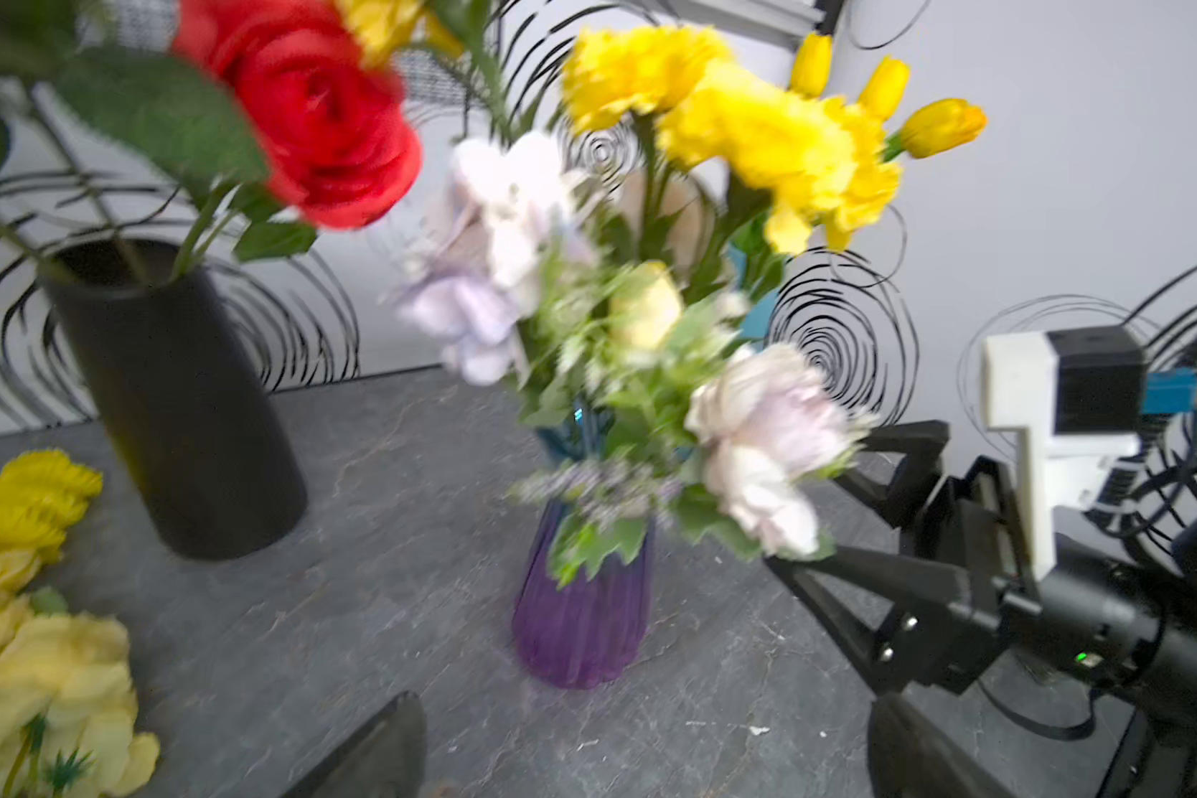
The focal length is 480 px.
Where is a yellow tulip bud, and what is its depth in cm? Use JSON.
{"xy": [948, 123], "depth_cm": 35.5}
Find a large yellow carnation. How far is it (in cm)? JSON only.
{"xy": [742, 120], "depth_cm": 15.6}
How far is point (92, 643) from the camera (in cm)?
28.0
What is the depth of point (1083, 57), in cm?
48.7
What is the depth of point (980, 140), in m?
0.57
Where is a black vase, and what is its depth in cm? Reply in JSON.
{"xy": [196, 435], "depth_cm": 31.9}
